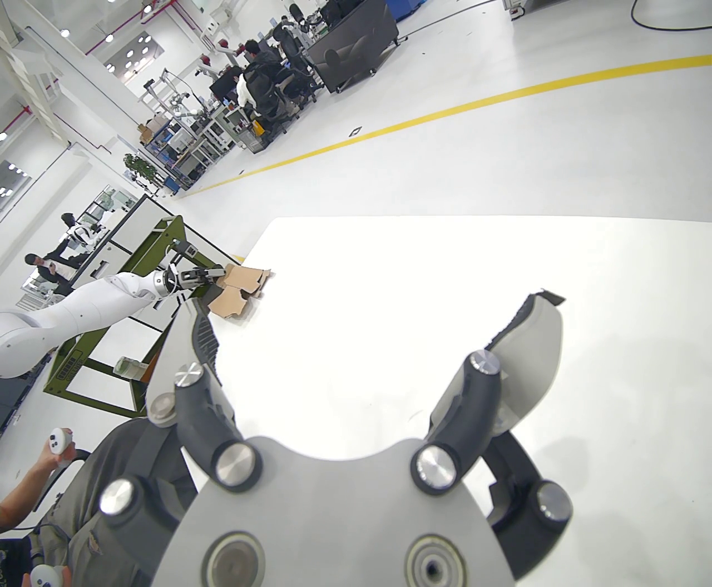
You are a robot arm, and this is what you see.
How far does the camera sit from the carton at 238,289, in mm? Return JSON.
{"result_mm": 679}
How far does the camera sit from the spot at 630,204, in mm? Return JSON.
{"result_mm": 839}
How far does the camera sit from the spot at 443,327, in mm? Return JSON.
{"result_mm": 345}
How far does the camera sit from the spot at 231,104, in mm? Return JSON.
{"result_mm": 3032}
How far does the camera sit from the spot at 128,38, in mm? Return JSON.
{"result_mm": 4554}
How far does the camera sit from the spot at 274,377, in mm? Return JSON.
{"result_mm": 470}
